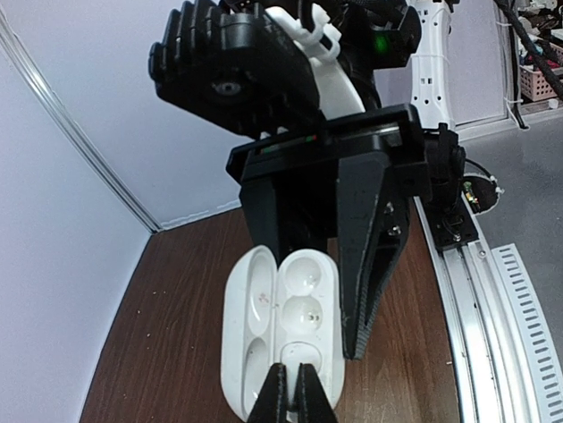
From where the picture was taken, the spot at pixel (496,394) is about 229 millimetres away.
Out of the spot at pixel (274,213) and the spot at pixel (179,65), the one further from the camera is the spot at pixel (274,213).
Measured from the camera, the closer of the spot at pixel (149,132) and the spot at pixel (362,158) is the spot at pixel (362,158).
